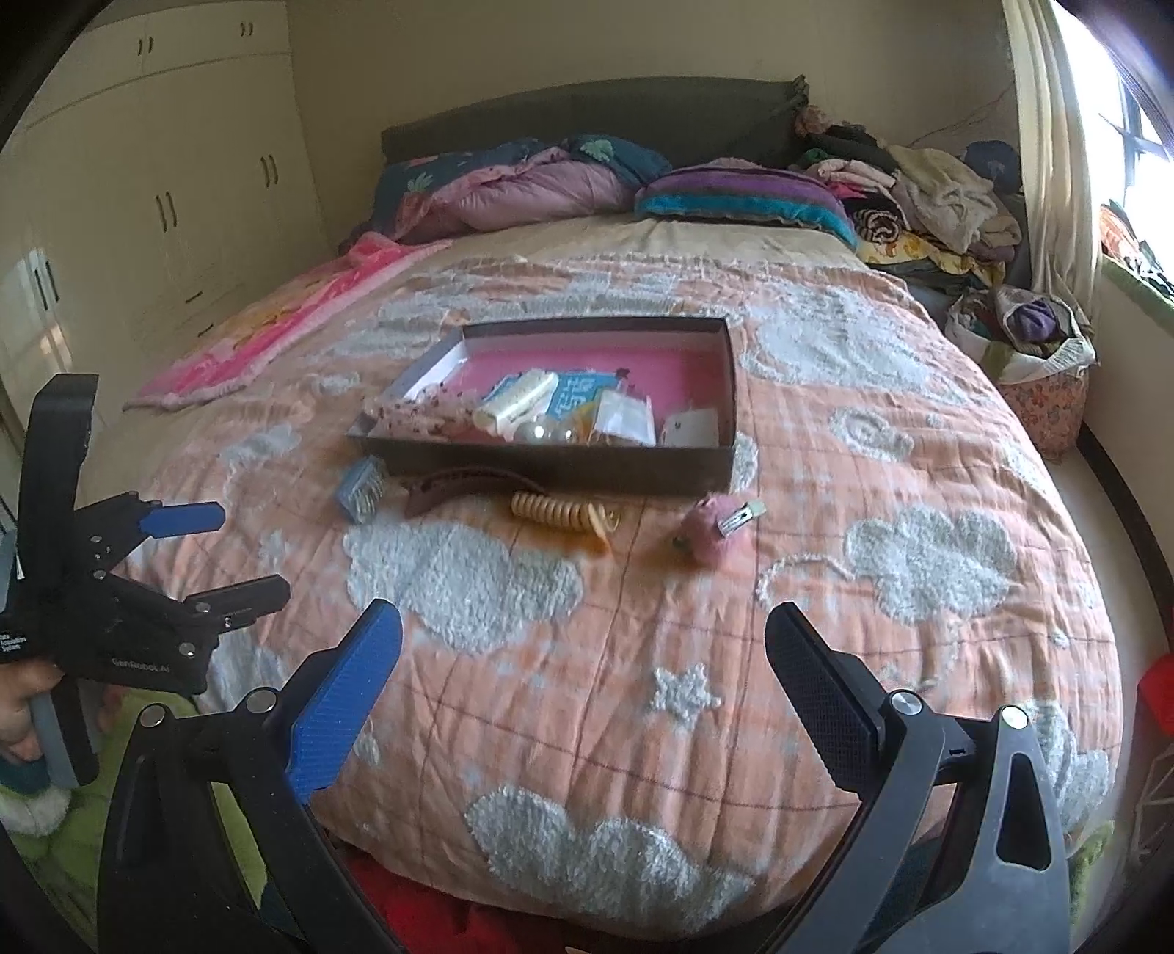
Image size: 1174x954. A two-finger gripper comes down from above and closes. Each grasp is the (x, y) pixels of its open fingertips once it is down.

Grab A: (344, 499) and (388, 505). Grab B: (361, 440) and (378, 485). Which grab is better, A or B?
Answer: A

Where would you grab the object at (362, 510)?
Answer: [[330, 503], [389, 520]]

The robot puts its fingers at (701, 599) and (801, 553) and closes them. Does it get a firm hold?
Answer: No

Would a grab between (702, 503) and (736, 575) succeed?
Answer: Yes

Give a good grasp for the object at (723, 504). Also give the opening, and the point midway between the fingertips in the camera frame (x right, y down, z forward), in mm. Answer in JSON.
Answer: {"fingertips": [[656, 524], [774, 540]], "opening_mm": 73, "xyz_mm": [78, 31, 259]}

